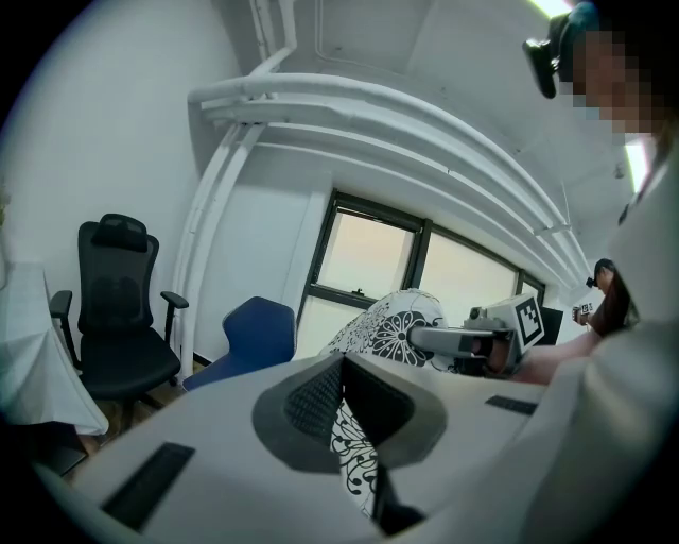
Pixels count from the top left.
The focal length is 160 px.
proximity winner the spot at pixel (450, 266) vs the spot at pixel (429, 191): the spot at pixel (429, 191)
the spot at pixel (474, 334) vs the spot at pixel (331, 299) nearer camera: the spot at pixel (474, 334)
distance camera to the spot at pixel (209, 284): 103.0 centimeters
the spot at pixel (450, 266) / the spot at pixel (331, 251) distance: 118.9 centimeters
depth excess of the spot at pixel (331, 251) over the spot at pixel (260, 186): 34.3 centimeters
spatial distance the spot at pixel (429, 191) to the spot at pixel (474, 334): 133.1 centimeters
